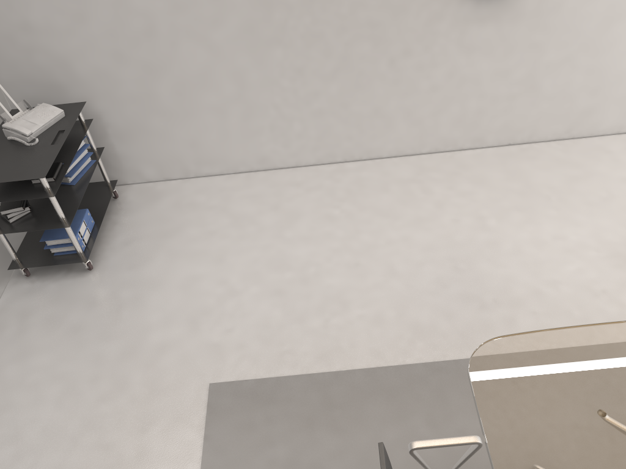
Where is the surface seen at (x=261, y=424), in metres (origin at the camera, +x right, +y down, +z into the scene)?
(-0.27, 1.01, 2.89)

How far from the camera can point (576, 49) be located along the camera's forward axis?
162 inches

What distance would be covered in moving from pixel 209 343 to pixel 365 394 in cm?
101

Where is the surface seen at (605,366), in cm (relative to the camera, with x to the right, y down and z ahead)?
(117, 53, 216)

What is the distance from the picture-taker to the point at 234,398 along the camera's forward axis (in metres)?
3.02

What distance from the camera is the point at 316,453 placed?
2.74m

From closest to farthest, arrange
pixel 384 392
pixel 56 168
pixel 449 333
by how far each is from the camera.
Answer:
pixel 384 392
pixel 449 333
pixel 56 168

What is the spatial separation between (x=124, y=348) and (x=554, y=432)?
247cm

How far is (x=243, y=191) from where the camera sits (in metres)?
4.48

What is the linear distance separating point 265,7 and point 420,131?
1600mm

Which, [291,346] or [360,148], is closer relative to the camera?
[291,346]

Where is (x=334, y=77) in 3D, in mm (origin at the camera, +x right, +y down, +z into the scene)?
(166, -1206, 4153)

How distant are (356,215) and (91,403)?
2.19m

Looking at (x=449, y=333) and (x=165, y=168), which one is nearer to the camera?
(x=449, y=333)

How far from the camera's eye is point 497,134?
4.57 m

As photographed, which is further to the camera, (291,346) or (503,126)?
(503,126)

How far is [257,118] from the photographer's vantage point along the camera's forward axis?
171 inches

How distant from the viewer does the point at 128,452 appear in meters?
2.84

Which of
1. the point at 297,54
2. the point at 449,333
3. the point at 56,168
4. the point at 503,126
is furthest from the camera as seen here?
the point at 503,126

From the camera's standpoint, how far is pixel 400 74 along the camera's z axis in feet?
13.7

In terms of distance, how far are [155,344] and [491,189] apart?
272 cm

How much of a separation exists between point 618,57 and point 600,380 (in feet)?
10.1

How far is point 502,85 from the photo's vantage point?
4272mm
